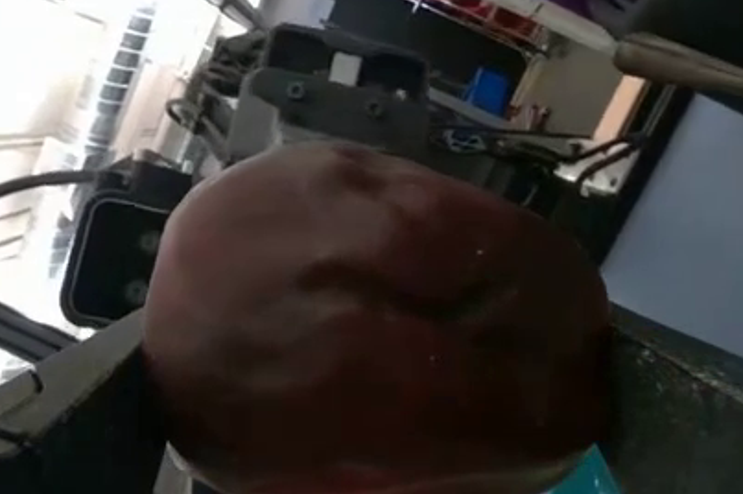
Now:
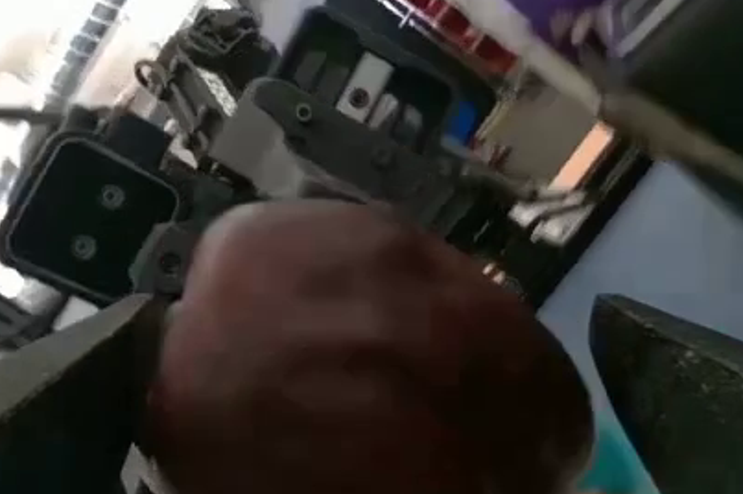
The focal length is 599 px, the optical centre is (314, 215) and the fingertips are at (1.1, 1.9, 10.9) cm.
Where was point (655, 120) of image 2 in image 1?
[669, 55]
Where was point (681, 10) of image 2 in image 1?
out of view
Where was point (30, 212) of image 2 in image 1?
[83, 269]
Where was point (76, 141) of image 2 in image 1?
[107, 201]
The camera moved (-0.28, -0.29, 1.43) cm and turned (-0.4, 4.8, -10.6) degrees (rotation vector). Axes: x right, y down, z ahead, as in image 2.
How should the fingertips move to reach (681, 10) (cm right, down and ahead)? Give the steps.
In image 1: out of view, so can't triangulate
Depth by eye ≈ 25.6 cm
Right of the camera ≈ 15.8 cm
Down from the camera ≈ -8.9 cm
From the fingertips = (right, down, depth) - fingertips = (15.8, -8.9, 25.6) - (1.1, 1.9, 10.9) = (14.7, -10.8, 14.7) cm
Is that point where the fingertips would close? no
